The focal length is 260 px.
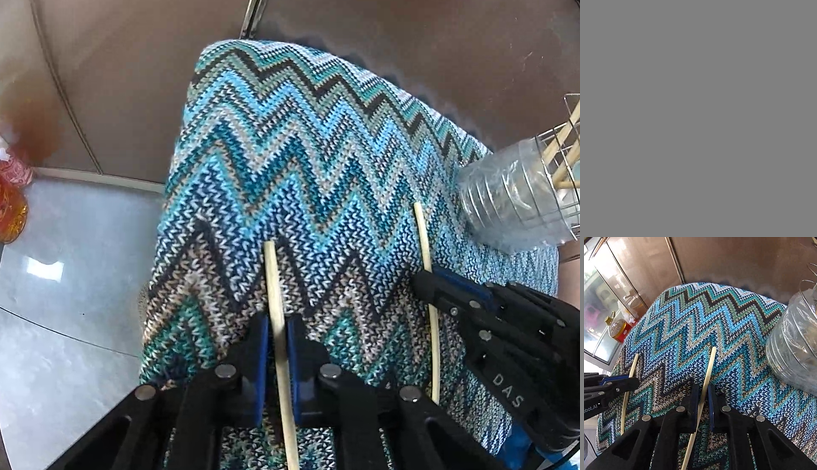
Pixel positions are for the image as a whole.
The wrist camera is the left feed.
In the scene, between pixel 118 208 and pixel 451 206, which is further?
pixel 118 208

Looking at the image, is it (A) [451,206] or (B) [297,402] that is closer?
(B) [297,402]

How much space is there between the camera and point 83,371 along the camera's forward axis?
388 mm

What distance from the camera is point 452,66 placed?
180 millimetres

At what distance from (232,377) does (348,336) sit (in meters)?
0.07

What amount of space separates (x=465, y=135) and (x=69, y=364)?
2.752ft

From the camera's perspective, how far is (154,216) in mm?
543

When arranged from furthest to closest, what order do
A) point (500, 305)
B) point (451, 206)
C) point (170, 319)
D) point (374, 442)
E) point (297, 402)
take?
point (451, 206) > point (500, 305) > point (170, 319) > point (297, 402) > point (374, 442)

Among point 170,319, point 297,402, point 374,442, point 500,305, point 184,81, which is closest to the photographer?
point 374,442

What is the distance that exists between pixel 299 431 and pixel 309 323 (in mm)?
60

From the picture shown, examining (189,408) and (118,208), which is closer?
(189,408)

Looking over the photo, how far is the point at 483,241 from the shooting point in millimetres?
195

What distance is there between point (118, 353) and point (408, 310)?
57.4 centimetres

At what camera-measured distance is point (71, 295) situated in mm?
429

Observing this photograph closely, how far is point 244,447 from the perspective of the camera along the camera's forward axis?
0.09 metres

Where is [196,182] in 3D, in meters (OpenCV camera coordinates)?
(-0.043, -0.024, 0.112)

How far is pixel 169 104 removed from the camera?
27.9cm

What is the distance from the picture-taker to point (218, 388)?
67mm

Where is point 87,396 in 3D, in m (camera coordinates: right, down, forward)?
(-0.466, 0.364, 0.372)

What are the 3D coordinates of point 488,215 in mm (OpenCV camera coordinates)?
(167, -19, 171)

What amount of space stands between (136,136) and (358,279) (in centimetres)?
38.7

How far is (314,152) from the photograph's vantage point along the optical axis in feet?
0.49
